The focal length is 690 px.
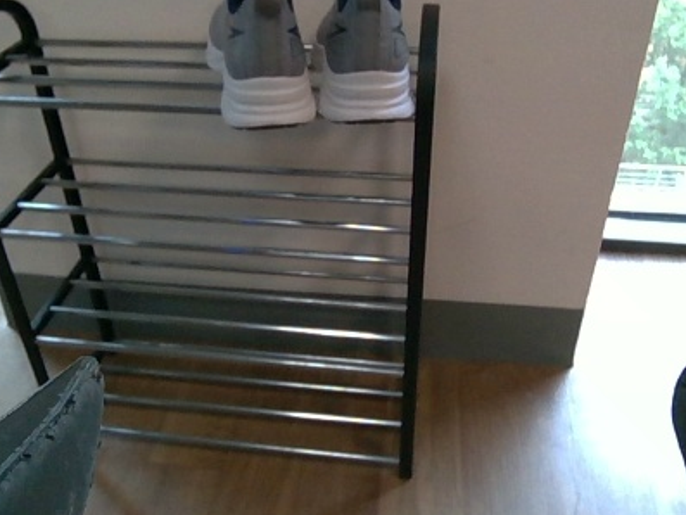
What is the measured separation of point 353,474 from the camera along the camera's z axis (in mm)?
893

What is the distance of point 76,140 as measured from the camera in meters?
0.811

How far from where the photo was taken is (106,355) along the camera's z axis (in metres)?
1.043

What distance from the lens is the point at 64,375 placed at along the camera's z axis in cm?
9.3

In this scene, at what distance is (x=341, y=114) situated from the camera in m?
0.583

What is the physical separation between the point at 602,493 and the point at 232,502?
1.511 feet

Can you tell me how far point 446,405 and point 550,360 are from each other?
0.529ft

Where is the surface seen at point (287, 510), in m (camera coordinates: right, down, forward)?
(-0.068, 0.311, 0.856)

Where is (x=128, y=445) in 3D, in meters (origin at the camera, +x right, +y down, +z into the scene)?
(-0.289, 0.252, 0.931)

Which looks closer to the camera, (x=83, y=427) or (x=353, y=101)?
(x=83, y=427)

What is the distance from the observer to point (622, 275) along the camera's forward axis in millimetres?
1211

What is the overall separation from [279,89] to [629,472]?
67.5 centimetres

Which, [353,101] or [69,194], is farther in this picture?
[69,194]

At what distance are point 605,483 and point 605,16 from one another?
570 mm

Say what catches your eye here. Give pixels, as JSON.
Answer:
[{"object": "rack", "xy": [213, 256]}]

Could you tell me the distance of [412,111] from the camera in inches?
23.01

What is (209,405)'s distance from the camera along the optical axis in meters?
0.958
